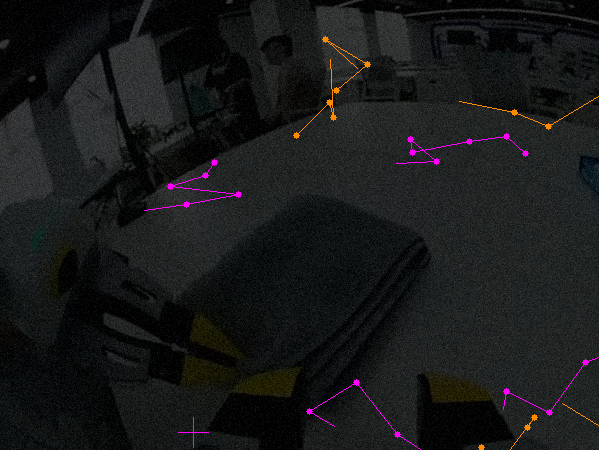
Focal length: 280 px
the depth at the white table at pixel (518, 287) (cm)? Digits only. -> 17.8
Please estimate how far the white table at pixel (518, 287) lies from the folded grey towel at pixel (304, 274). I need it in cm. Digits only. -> 18.2
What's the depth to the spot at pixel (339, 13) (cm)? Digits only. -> 451.5
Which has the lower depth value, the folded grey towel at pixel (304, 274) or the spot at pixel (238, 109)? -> folded grey towel at pixel (304, 274)
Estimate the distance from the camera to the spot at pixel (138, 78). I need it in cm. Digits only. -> 339.9
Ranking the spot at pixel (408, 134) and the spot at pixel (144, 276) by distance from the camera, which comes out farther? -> spot at pixel (408, 134)
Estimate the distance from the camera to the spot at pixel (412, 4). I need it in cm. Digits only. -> 462.7
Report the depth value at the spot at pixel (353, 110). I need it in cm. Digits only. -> 102.8
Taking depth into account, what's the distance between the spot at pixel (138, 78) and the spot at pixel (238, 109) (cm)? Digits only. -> 245.8
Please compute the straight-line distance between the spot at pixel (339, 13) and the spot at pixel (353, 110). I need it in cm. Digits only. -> 522.8
